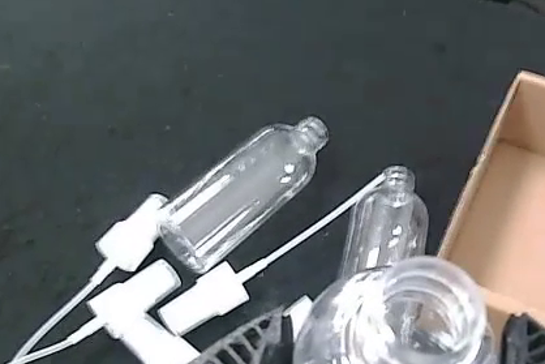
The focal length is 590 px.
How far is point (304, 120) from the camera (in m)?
0.347
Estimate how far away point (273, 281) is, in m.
0.315
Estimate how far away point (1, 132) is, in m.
0.371
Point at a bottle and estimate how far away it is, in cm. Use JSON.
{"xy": [236, 196], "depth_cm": 31.2}
